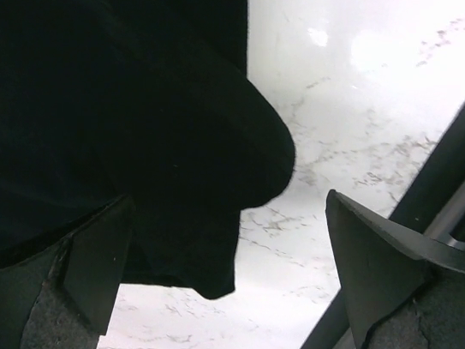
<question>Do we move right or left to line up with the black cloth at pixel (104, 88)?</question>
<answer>Pretty sure it's left.</answer>
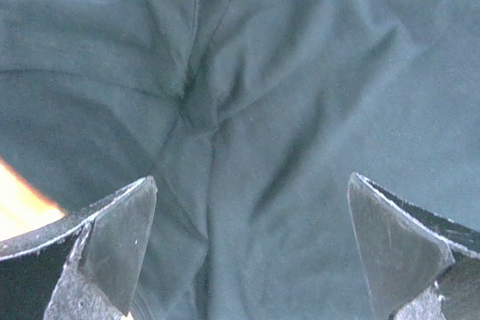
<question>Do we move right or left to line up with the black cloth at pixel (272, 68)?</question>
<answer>Pretty sure it's right.</answer>
